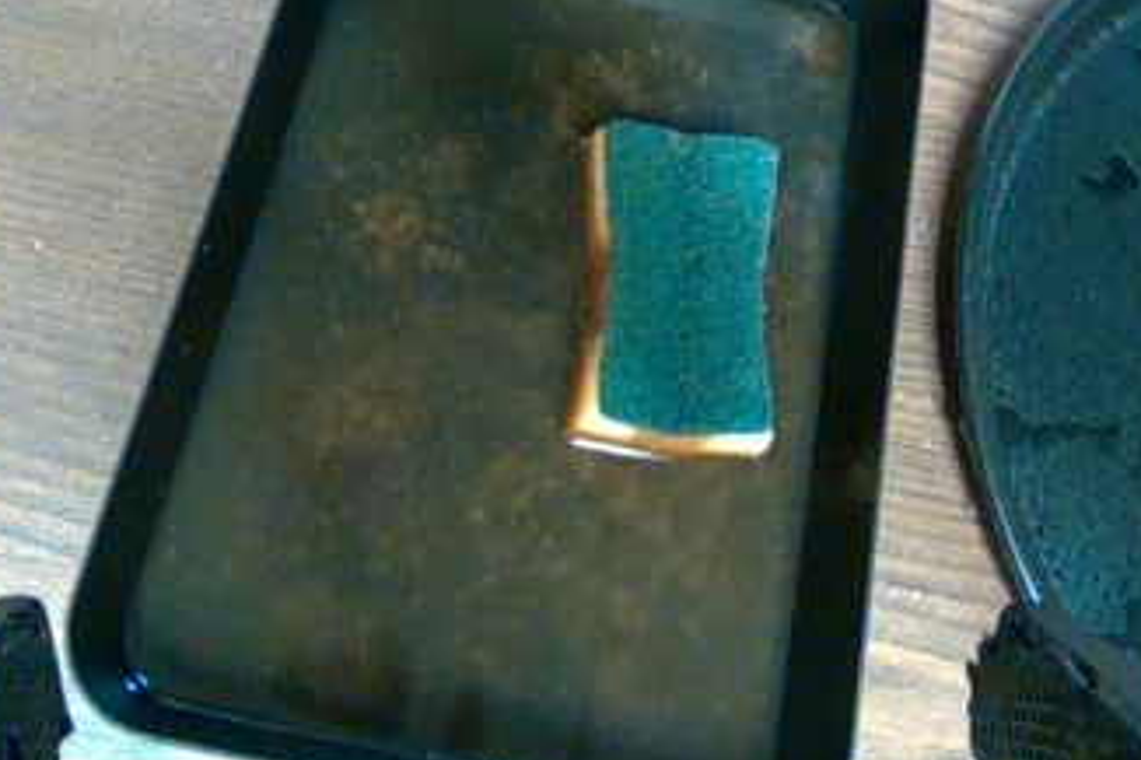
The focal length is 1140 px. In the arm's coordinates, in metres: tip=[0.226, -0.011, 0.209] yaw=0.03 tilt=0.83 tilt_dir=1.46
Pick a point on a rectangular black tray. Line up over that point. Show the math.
Rectangular black tray: at (421, 604)
Going straight down, the gripper lands at: (386, 682)
Gap right in the picture ~ 0.009 m
Gap up in the picture ~ 0.020 m
Picture right, in the arm's axes = (cos(yaw), sin(yaw)) = (cos(0.03), sin(0.03)) = (1.000, 0.030)
Picture up, in the arm's axes = (-sin(yaw), cos(yaw)) = (-0.030, 1.000)
Move = gap right * picture right + gap up * picture up = 0.009 * (1.000, 0.030) + 0.020 * (-0.030, 1.000) = (0.008, 0.020) m
New position = tip + move = (0.226, -0.011) + (0.008, 0.020) = (0.234, 0.009) m
Distance to move = sqrt(0.008**2 + 0.020**2) = 0.022 m
Lined up before moving (within 0.02 m)? 0.022 >= 0.02, so no
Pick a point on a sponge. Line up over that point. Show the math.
Sponge: at (670, 387)
Going straight down, the gripper lands at: (386, 682)
Gap right in the picture ~ 0.070 m
Gap up in the picture ~ 0.076 m
Picture right, in the arm's axes = (cos(yaw), sin(yaw)) = (cos(0.03), sin(0.03)) = (1.000, 0.030)
Picture up, in the arm's axes = (-sin(yaw), cos(yaw)) = (-0.030, 1.000)
Move = gap right * picture right + gap up * picture up = 0.070 * (1.000, 0.030) + 0.076 * (-0.030, 1.000) = (0.068, 0.078) m
New position = tip + move = (0.226, -0.011) + (0.068, 0.078) = (0.294, 0.067) m
Distance to move = sqrt(0.068**2 + 0.078**2) = 0.103 m
Lined up before moving (within 0.02 m)? 0.103 >= 0.02, so no
